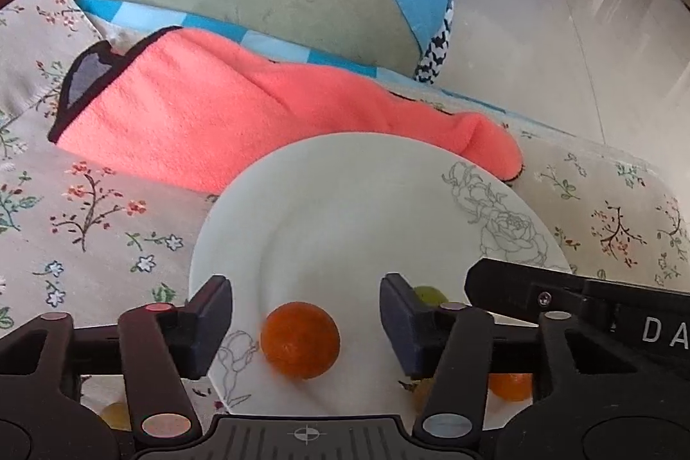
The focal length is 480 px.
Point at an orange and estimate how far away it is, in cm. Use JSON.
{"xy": [299, 333], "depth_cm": 18.1}
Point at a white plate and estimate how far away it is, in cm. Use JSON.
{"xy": [327, 214], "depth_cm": 25.1}
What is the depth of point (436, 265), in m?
0.244
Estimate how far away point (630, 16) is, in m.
1.708
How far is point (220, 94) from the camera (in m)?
0.273
